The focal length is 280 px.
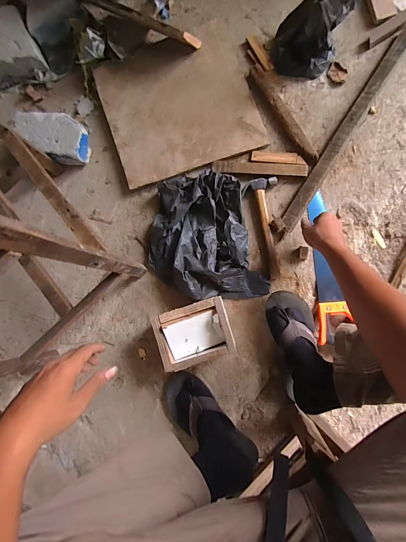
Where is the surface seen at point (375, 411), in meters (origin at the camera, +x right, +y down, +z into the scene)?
(0.420, 0.340, 0.678)

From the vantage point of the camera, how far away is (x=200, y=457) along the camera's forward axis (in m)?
0.559

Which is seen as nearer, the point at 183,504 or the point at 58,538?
the point at 58,538

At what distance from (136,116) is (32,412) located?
2.344ft

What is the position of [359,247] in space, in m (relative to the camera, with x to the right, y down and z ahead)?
(0.392, -0.059, 0.696)

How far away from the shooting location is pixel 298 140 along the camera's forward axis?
2.253ft

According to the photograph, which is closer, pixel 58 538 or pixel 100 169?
pixel 58 538

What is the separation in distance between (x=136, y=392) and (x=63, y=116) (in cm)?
71.9

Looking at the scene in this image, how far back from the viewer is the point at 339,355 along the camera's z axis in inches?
20.81

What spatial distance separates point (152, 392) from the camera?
0.696 m

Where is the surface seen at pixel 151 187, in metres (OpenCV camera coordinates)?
(-0.137, -0.221, 0.739)

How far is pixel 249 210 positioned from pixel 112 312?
0.438 metres

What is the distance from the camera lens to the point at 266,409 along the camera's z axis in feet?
2.280

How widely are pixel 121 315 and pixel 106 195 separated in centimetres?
32.4

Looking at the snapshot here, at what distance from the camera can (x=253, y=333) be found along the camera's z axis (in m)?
0.681

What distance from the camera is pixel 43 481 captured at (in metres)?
0.692

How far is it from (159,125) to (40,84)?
38.2cm

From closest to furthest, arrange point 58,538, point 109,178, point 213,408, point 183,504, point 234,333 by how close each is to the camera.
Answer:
point 58,538
point 183,504
point 213,408
point 234,333
point 109,178

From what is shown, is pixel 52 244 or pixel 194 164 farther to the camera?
pixel 194 164

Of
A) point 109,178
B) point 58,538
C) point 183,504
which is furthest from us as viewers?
point 109,178

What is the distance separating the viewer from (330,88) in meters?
0.714

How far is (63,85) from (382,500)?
110.7 centimetres

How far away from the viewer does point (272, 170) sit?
68.8 cm
